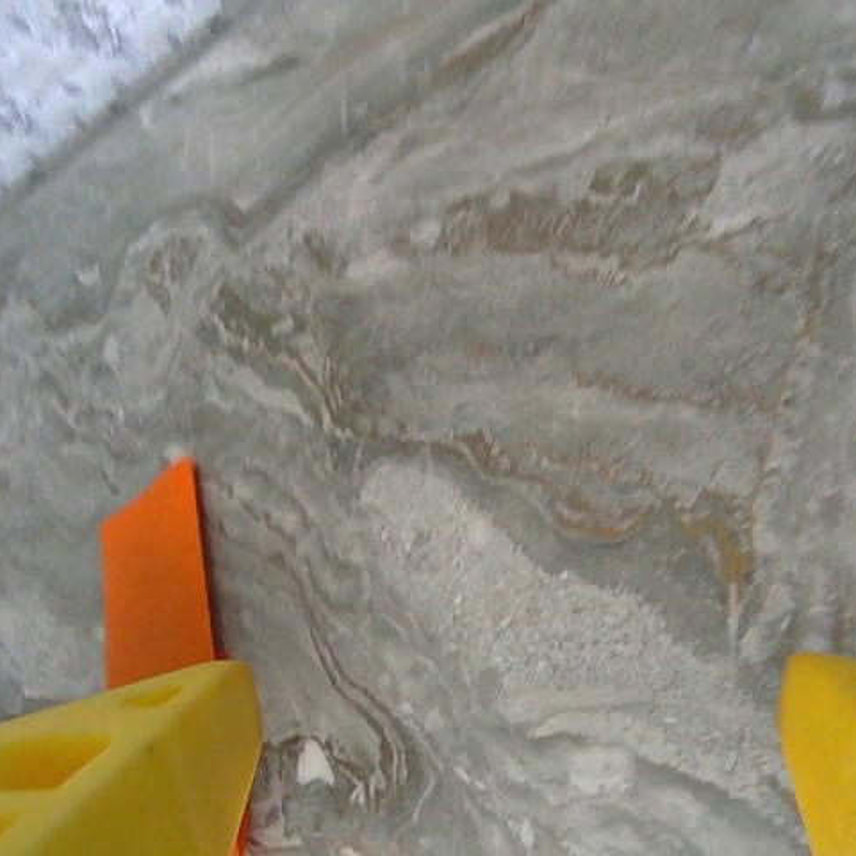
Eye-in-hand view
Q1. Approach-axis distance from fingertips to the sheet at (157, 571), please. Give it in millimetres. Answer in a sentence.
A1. Along where the gripper points, the separation between its tips and the sheet at (157, 571) is 233 millimetres.

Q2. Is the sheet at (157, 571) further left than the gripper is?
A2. yes

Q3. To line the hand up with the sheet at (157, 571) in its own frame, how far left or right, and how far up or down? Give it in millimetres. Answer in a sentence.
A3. In the tool frame, pointing the fingers straight at the sheet at (157, 571) calls for a shift of 189 millimetres to the left and 155 millimetres down.

